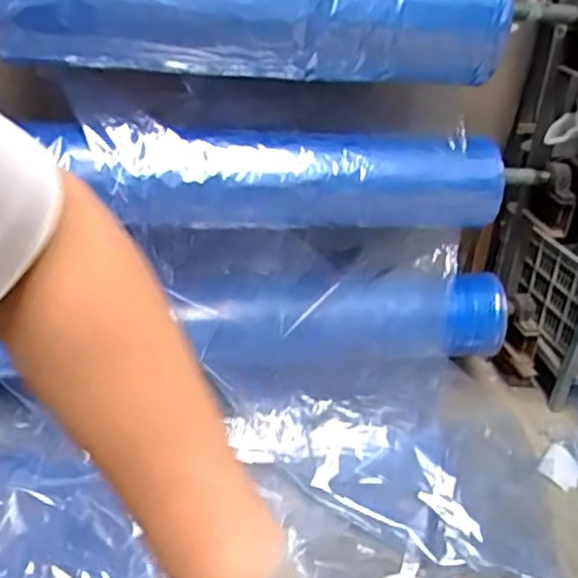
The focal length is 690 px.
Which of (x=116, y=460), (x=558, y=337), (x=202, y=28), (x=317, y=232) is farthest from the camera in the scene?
(x=558, y=337)

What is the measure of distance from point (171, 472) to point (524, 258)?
2.02 metres

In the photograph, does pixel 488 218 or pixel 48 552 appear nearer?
pixel 48 552

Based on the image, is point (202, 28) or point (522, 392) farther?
point (522, 392)

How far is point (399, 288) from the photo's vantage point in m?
1.80

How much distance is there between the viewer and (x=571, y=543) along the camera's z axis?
166.6cm

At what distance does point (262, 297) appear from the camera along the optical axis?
1732 millimetres

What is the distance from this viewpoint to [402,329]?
180.4 centimetres

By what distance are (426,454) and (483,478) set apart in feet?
0.69

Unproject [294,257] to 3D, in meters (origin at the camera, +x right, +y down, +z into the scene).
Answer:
(0.013, -0.077, 1.674)

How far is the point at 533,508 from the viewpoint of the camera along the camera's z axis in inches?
69.56

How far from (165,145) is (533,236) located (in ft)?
4.00

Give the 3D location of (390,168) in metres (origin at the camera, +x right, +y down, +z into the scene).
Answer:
(0.237, -0.282, 1.601)

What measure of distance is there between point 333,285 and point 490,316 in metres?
0.48

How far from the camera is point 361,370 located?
5.889 feet

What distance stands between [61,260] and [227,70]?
3.831 ft

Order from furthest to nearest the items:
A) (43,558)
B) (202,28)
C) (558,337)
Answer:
(558,337), (43,558), (202,28)

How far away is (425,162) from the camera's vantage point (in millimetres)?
1636

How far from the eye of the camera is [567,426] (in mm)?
1914

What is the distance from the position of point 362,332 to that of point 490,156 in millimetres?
541

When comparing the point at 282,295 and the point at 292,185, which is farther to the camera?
the point at 282,295

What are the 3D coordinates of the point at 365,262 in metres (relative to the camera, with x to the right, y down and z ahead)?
(0.190, -0.065, 1.706)

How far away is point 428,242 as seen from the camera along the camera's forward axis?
1.82 m
